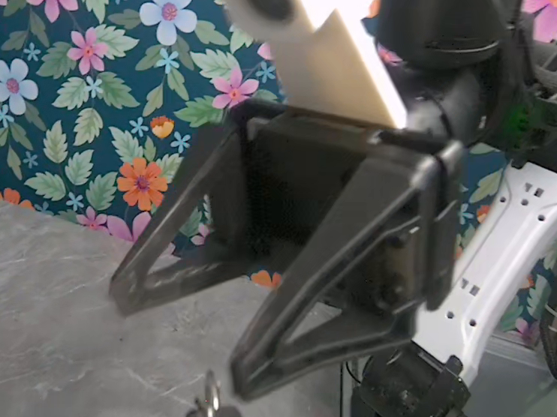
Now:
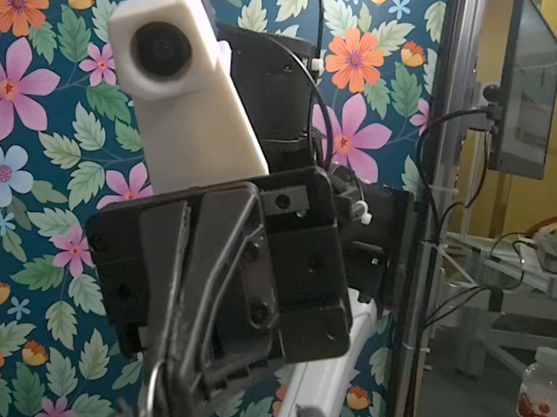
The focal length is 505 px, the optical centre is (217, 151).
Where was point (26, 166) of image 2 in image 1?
[190, 5]
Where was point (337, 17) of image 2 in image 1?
out of view
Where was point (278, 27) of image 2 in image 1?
out of view
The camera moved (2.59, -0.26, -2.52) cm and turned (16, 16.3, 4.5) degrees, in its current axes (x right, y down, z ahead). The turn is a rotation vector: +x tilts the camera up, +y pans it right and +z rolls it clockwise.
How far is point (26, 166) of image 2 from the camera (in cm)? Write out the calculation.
Match in image 1: (190, 5)
Lens distortion: small, but non-square pixels can throw off triangulation
Depth by eye ~ 75.2 cm
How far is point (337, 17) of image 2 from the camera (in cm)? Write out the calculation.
Match in image 1: out of view, so can't triangulate
Depth by eye ~ 75.5 cm
